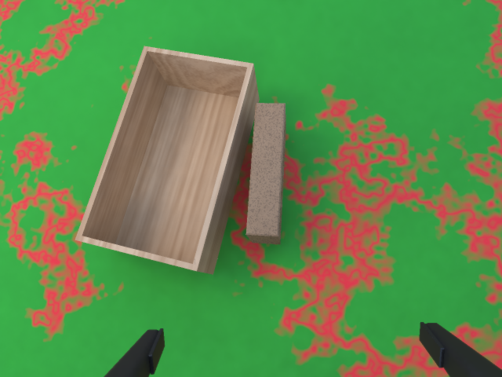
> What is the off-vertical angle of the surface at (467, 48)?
90 degrees
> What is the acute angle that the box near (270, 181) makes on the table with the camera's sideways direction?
86 degrees
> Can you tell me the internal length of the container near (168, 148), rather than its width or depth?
120 mm
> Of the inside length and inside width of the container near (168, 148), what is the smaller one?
65 mm
